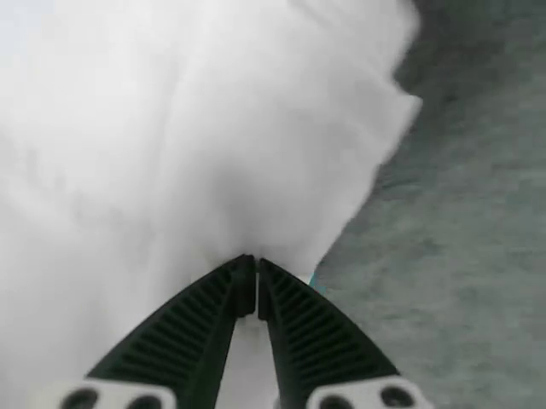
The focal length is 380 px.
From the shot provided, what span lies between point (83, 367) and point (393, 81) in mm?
171

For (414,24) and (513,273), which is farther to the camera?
(513,273)

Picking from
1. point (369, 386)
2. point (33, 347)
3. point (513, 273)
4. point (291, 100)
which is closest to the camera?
point (369, 386)

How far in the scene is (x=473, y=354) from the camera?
193mm

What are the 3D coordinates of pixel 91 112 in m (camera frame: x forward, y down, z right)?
(0.134, -0.032, -0.066)

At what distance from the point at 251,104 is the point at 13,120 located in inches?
3.25

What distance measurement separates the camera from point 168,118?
5.43 inches

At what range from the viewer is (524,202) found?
166 millimetres

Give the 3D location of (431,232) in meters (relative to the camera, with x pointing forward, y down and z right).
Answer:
(0.168, 0.012, 0.065)

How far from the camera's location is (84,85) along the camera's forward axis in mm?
131

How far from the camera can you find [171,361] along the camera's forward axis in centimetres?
8.5

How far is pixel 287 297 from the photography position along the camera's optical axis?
0.361 feet

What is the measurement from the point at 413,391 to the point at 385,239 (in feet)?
0.319

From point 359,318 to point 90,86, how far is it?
146mm

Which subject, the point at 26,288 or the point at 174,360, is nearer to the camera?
the point at 174,360

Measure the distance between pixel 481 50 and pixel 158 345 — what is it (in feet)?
0.479

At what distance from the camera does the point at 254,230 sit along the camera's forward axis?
149mm

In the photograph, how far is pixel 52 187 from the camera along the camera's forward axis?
14.2cm

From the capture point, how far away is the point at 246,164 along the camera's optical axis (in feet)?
0.466

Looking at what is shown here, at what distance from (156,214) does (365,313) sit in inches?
4.09

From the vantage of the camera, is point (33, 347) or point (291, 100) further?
point (33, 347)

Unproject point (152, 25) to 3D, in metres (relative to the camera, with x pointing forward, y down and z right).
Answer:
(0.127, -0.059, -0.042)

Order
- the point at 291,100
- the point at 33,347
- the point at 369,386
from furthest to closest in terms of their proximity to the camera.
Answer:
the point at 33,347
the point at 291,100
the point at 369,386
